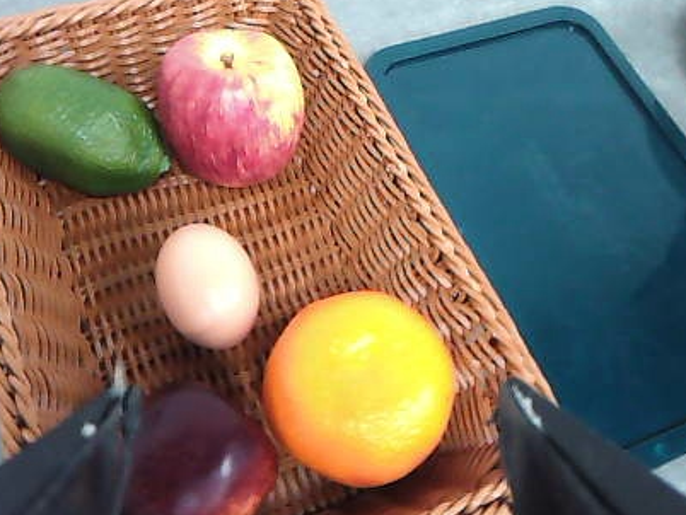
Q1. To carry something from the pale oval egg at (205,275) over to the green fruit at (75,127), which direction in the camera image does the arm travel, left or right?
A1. left

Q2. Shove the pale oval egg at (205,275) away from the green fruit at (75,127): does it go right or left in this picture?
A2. right

